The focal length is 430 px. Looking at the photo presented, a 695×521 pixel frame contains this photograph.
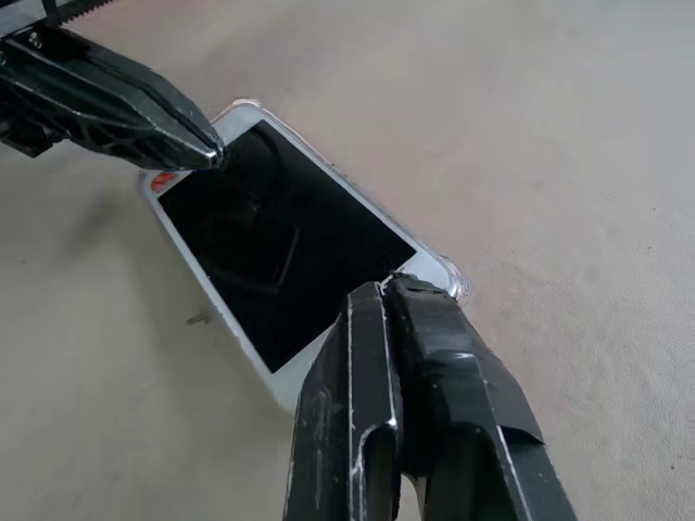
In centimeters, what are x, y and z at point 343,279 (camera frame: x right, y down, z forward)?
(0.1, 0.5, 12.3)

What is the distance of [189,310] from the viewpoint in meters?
0.134

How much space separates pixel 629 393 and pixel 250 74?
17.0 cm

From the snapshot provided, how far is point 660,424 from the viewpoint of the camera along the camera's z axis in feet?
0.308

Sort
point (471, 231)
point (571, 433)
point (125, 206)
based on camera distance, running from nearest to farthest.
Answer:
1. point (571, 433)
2. point (471, 231)
3. point (125, 206)

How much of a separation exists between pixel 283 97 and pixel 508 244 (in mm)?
102

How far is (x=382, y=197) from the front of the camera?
13.7cm

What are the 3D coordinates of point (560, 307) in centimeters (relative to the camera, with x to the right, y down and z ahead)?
(5.7, 1.2, 11.1)

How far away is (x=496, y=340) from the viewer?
111 millimetres

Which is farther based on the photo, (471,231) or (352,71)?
(352,71)

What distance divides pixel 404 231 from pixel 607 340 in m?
0.060

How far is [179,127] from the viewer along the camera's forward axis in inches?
4.83

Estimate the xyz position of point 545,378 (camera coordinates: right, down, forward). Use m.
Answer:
(0.050, 0.029, 0.104)

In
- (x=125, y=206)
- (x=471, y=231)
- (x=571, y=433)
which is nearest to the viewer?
(x=571, y=433)

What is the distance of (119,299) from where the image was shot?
14.3 centimetres

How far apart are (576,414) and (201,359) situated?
0.325ft

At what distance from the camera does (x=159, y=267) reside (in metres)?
0.145

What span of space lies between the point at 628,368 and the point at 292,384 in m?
0.082

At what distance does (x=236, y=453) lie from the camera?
0.109 metres

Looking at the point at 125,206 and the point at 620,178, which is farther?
the point at 125,206

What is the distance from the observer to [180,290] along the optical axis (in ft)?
0.453

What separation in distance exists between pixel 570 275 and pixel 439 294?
0.179 ft
